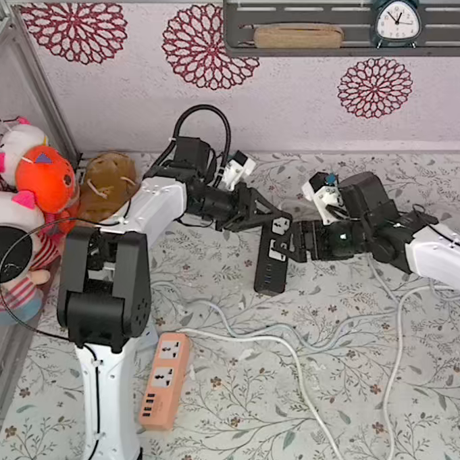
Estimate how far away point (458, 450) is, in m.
0.813
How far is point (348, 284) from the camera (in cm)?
101.4
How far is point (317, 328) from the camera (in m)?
0.946
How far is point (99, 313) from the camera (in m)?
0.578
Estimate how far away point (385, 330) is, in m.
0.946
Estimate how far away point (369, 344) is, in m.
0.930
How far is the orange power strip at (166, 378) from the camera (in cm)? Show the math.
Real size ≈ 15.8 cm
Opposite edges: (155, 426), (176, 331)
Apparent size = √((176 - 155)² + (426 - 331)²) = 97 px
Focal length ≈ 500 px
Distance = focal length · real size / apparent size = 500 · 15.8 / 97 = 81.4 cm
